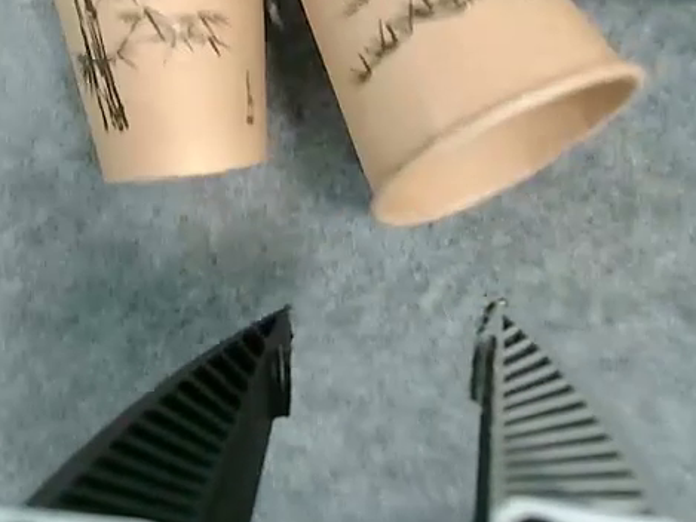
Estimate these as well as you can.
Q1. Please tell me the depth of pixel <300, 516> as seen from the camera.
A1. 238mm.

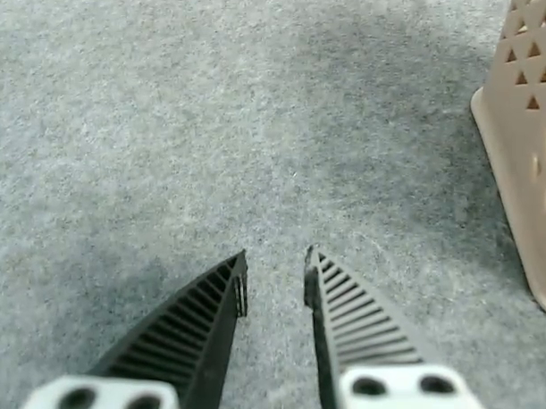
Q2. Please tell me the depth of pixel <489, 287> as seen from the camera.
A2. 180mm.

